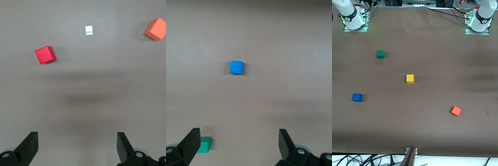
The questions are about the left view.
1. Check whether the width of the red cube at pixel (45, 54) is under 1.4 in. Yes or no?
No.
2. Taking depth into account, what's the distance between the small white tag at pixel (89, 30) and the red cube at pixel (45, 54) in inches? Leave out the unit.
7.0
